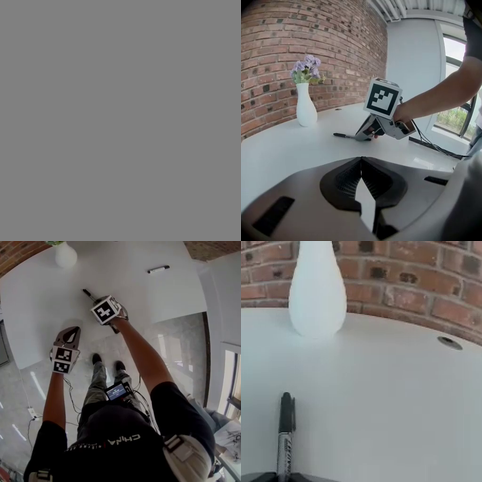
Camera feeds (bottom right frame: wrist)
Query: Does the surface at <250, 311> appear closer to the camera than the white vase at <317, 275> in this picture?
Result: no
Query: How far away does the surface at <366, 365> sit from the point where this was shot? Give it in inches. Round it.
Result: 10 in
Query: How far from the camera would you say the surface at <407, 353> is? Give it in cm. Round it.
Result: 30 cm
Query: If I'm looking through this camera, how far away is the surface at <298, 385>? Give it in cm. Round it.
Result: 18 cm
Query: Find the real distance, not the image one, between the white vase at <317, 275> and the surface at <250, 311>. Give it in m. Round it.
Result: 0.35 m
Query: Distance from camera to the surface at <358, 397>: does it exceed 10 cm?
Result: yes
